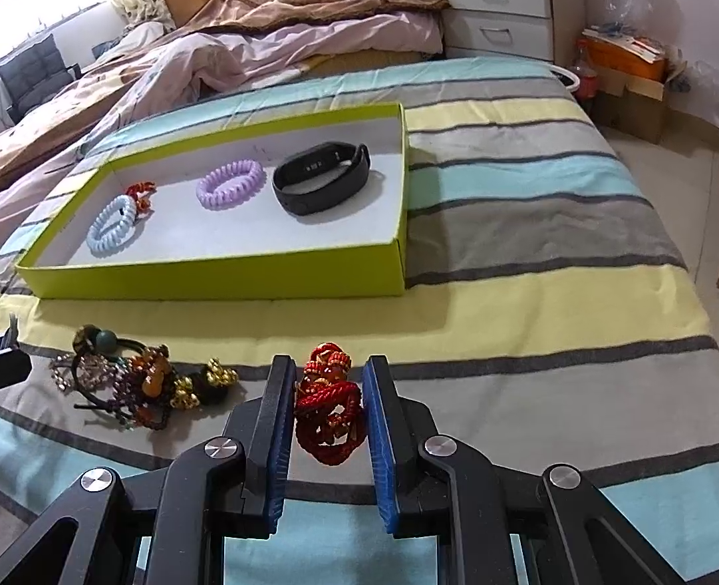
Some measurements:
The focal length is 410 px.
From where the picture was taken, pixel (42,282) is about 22.6 cm away.
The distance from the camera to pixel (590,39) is 98.6 cm.
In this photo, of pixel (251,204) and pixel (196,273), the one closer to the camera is pixel (196,273).
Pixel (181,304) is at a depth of 21.6 cm.
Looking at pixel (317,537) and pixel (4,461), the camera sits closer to pixel (317,537).
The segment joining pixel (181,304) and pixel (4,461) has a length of 15.0 cm.
